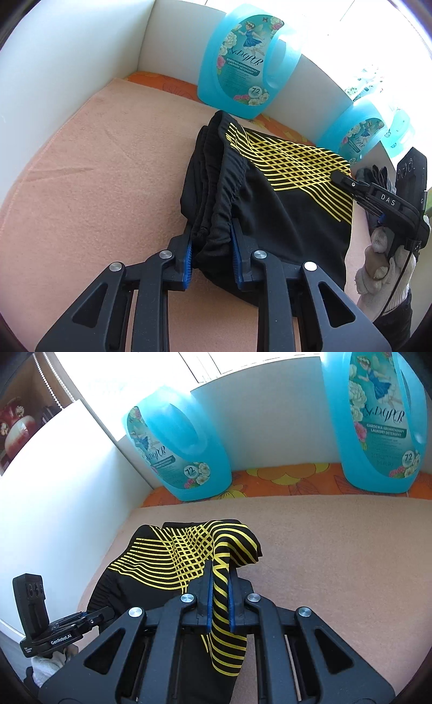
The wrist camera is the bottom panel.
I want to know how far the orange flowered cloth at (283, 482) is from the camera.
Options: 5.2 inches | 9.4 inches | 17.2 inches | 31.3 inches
9.4 inches
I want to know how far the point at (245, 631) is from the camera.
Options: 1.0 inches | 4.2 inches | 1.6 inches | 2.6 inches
2.6 inches
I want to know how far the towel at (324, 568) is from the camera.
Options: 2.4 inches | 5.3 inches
5.3 inches
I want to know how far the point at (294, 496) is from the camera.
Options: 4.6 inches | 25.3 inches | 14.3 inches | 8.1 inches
8.1 inches
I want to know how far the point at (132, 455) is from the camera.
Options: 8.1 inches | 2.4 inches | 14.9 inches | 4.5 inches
14.9 inches
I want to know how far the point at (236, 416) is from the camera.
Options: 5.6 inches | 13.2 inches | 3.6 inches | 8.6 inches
8.6 inches
